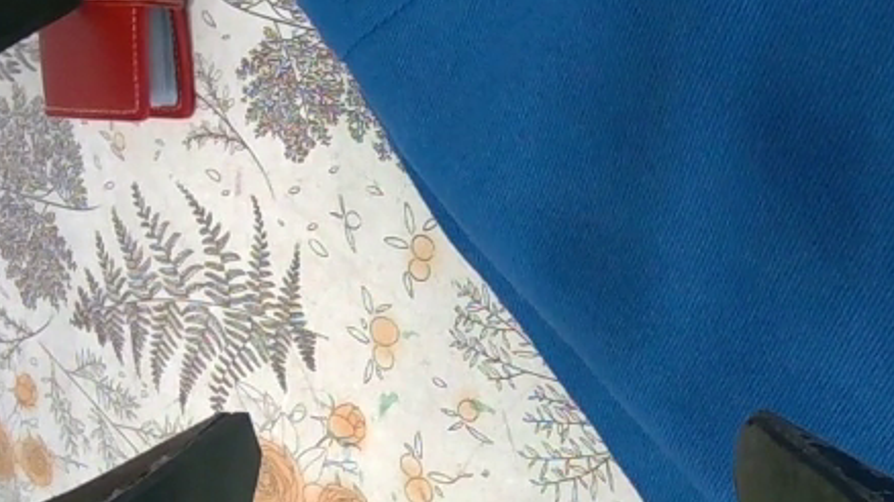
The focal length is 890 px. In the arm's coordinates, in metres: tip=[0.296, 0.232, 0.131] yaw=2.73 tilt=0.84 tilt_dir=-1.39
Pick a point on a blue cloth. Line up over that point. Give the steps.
Blue cloth: at (890, 127)
Going straight down, the gripper lands at: (692, 322)
Offset right in the picture: about 0.045 m
Offset up in the picture: about 0.050 m
Picture right, in the arm's axes = (cos(yaw), sin(yaw)) = (cos(2.73), sin(2.73)) = (-0.916, 0.400)
Picture up, in the arm's axes = (-sin(yaw), cos(yaw)) = (-0.400, -0.916)
Move = offset right * picture right + offset up * picture up = 0.045 * (-0.916, 0.400) + 0.050 * (-0.400, -0.916) = (-0.061, -0.028) m
Goal = tip + move = (0.296, 0.232) + (-0.061, -0.028) = (0.235, 0.204) m
Distance to move = sqrt((-0.061)^2 + (-0.028)^2) = 0.067 m
Lined up to begin with (within 0.02 m)? 0.067 >= 0.02, so no
